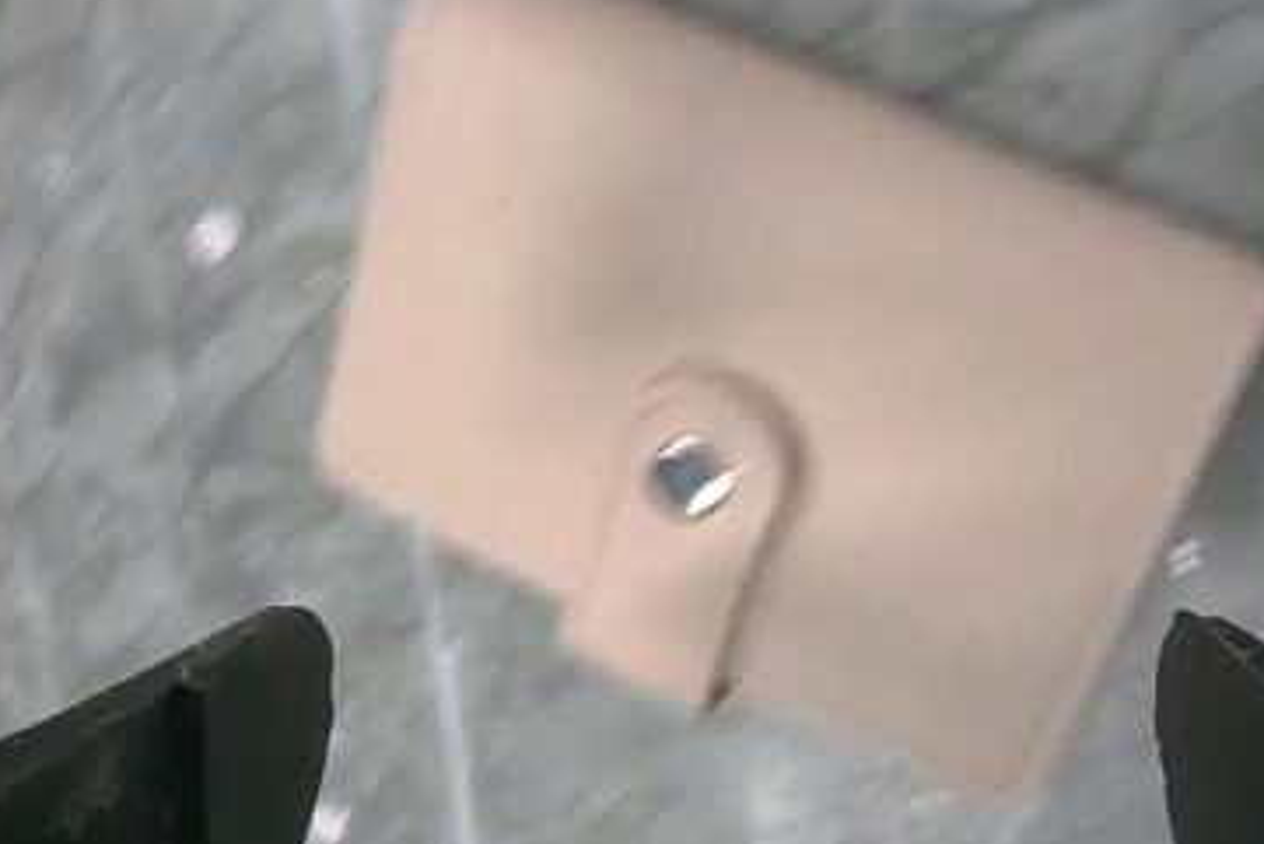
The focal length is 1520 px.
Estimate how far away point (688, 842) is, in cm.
22.2
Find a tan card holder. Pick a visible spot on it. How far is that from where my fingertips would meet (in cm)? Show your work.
Where the fingertips would meet: pixel (739, 660), depth ≈ 14.9 cm
Tan card holder: pixel (796, 372), depth ≈ 17.7 cm
Forward = object depth − fingertip depth = 17.7 − 14.9 = 2.8 cm
Right of the fingertips ≈ 0.6 cm
Down from the fingertips ≈ -3.0 cm
Straight-line distance = √(forward² + right² + down²) = √(2.8² + 0.6² + (-3.0)²) = 4.1 cm
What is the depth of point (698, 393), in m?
0.179
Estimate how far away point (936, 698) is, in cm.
18.6
